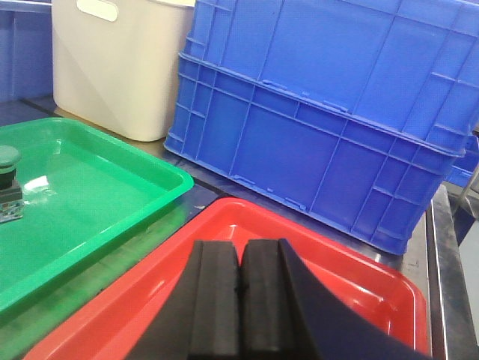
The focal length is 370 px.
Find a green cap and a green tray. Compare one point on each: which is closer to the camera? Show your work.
Green cap: pixel (10, 155), depth ≈ 35.2 cm
Green tray: pixel (90, 185), depth ≈ 47.5 cm
Comparison: 35.2 < 47.5
Closer to the camera: green cap
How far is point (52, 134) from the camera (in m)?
0.547
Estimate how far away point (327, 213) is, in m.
0.529
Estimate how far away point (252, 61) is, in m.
0.513
